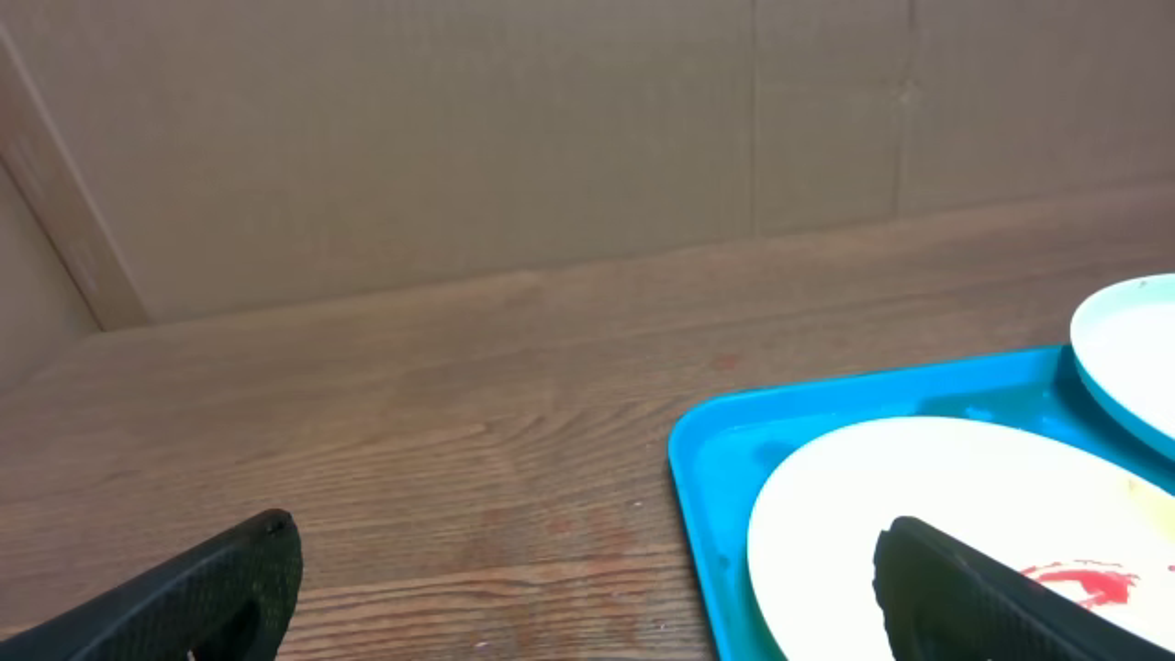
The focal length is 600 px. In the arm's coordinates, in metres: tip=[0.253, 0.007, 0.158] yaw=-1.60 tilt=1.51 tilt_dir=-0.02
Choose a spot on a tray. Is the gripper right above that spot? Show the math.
Tray: pixel (1018, 388)
Where the gripper would land: below the image
Gap right in the image: about 0.238 m
Gap up in the image: about 0.227 m
Image right, in the arm's axes = (cos(yaw), sin(yaw)) = (cos(-1.60), sin(-1.60)) = (-0.029, -1.000)
Image up, in the arm's axes = (-sin(yaw), cos(yaw)) = (1.000, -0.029)
Move = gap right * image right + gap up * image up = 0.238 * (-0.029, -1.000) + 0.227 * (1.000, -0.029) = (0.220, -0.245) m
Target = tip + move = (0.253, 0.007) + (0.220, -0.245) = (0.473, -0.238) m
Distance to move = sqrt(0.220^2 + (-0.245)^2) = 0.329 m
Lined up (within 0.02 m)? 0.329 >= 0.02, so no
